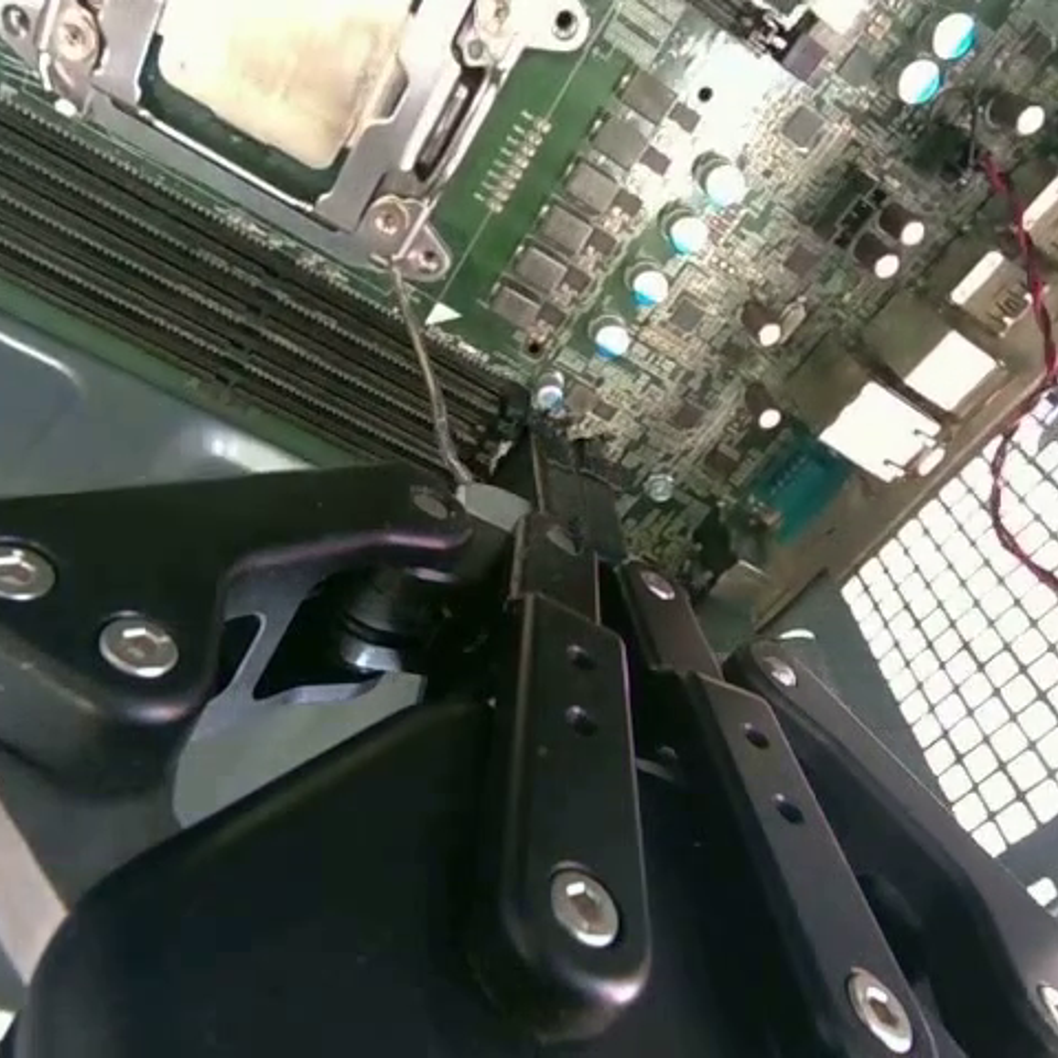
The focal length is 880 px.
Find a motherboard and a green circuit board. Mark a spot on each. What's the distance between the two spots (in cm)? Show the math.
Motherboard: pixel (662, 219), depth ≈ 19.3 cm
Green circuit board: pixel (803, 120), depth ≈ 18.2 cm
Difference in the image plane ≈ 3.2 cm
Depth difference = 19.3 - 18.2 = 1.1 cm
Distance = sqrt(difference in the image plane^2 + depth difference^2) = sqrt(3.2^2 + 1.1^2) = 3.4 cm
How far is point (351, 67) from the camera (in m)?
0.171
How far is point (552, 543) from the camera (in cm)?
11.9
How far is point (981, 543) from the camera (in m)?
0.174
